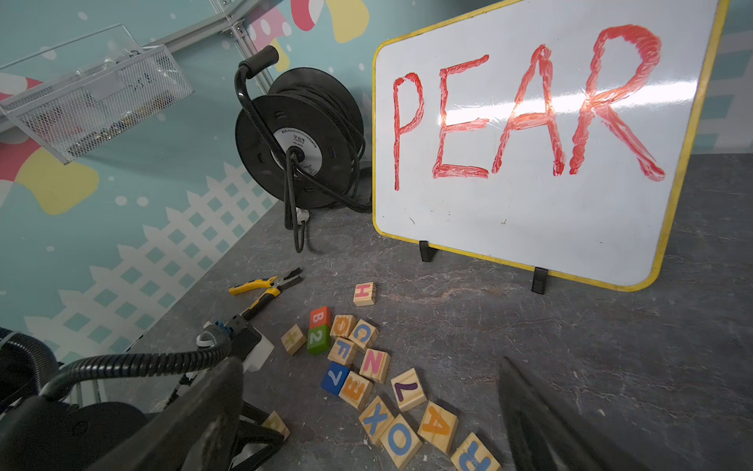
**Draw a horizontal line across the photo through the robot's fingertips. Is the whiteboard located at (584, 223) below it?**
no

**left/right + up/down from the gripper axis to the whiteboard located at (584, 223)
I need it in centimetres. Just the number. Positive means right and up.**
[+22.6, -3.3]

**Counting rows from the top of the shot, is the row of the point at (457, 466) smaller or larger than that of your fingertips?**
larger

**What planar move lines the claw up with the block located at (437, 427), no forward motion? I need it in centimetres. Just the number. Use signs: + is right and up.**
[+6.4, -18.7]

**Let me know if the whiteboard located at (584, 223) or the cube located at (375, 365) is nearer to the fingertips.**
cube

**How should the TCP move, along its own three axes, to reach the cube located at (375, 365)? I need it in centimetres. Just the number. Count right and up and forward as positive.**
[+0.4, -19.5, +15.5]

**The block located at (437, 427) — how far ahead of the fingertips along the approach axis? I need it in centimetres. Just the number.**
8.5

